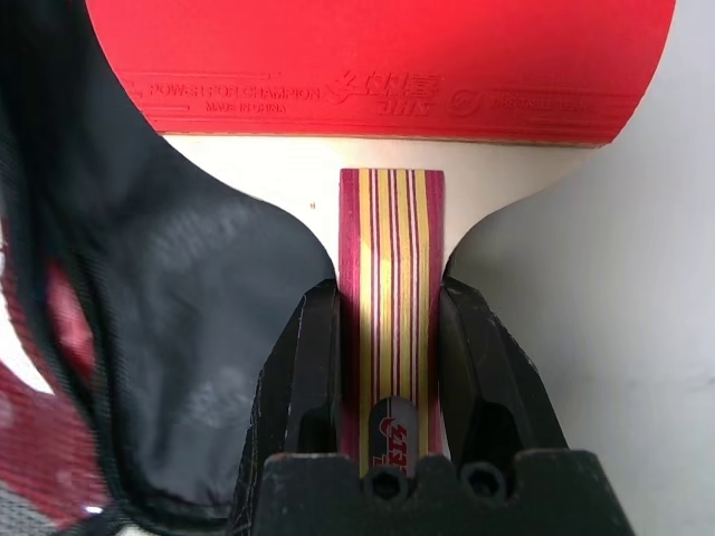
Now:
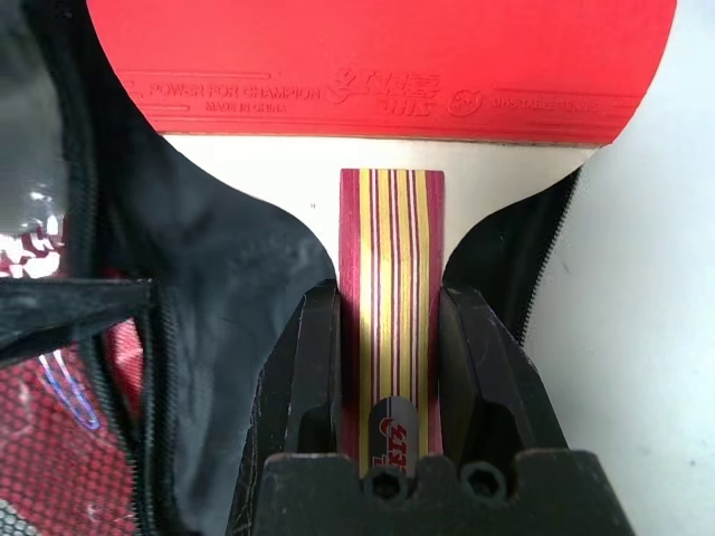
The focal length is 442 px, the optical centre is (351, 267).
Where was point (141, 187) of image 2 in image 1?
[69, 178]
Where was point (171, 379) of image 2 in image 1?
[119, 354]
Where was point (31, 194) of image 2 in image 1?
out of view
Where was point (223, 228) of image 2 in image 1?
[149, 207]
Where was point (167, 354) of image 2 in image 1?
[112, 332]
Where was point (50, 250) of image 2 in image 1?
out of view
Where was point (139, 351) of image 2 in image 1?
[86, 331]
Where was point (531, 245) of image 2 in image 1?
hidden
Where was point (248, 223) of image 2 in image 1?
[171, 200]
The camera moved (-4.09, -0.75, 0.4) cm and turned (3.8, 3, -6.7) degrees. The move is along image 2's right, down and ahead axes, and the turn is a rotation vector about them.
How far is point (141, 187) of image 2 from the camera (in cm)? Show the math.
Match in image 1: (69, 178)
Lens distortion: small
Corrected for the turn = (69, 178) rotated by (-3.8, -3, 6.7) degrees = (51, 171)
Parallax in x = 51 - 141 = -90 px
Pixels from centre = 51 - 351 = -300 px
Depth = (focal length * move right - pixels from centre * move ahead) / parallax = (442 * (-4.09) - (-300) * 0.4) / (-90) = (-1807.78 - (-120)) / (-90) = -1687.78 / (-90) = 18.8 cm
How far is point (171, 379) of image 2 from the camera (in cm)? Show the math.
Match in image 1: (119, 354)
Lens distortion: small
Corrected for the turn = (119, 354) rotated by (-3.8, -3, 6.7) degrees = (74, 357)
Parallax in x = 74 - 171 = -97 px
Pixels from centre = 74 - 351 = -277 px
Depth = (focal length * move right - pixels from centre * move ahead) / parallax = (442 * (-4.09) - (-277) * 0.4) / (-97) = (-1807.78 - (-110.8)) / (-97) = -1696.98 / (-97) = 17.5 cm
